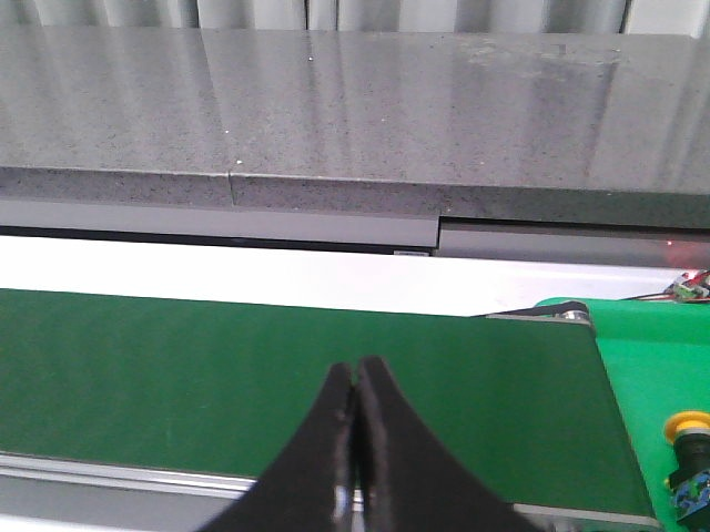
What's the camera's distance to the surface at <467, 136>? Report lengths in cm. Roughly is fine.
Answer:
It's roughly 63 cm from the lens.
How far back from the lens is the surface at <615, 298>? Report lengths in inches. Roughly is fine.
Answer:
It's 21 in away.
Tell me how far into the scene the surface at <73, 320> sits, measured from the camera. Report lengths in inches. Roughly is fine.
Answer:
It's roughly 17 in from the lens.
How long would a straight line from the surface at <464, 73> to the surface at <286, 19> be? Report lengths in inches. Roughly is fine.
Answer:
About 18 in apart.
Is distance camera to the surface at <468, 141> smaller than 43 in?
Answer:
Yes.
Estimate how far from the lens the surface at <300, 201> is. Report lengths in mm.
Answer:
569 mm, roughly.
